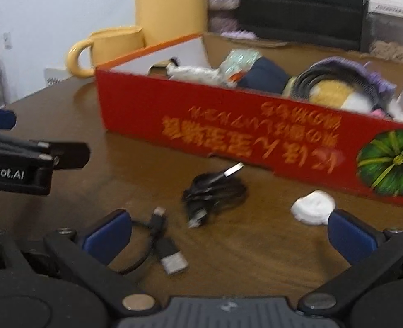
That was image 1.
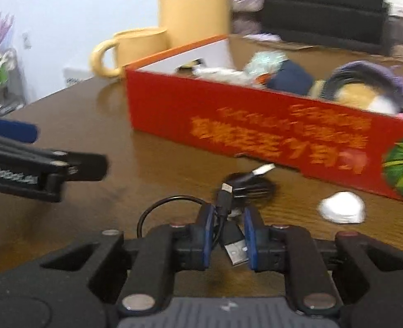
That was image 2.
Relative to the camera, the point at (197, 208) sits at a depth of 22.6 cm.
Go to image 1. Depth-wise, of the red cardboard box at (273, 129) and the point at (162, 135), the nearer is the red cardboard box at (273, 129).
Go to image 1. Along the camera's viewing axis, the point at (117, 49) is 46.4 cm out.
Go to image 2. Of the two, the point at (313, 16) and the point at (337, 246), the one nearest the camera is the point at (337, 246).
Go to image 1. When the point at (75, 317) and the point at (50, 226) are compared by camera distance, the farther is the point at (50, 226).
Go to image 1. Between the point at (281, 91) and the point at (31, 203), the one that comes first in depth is the point at (31, 203).
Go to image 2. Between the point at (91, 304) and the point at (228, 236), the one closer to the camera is the point at (91, 304).
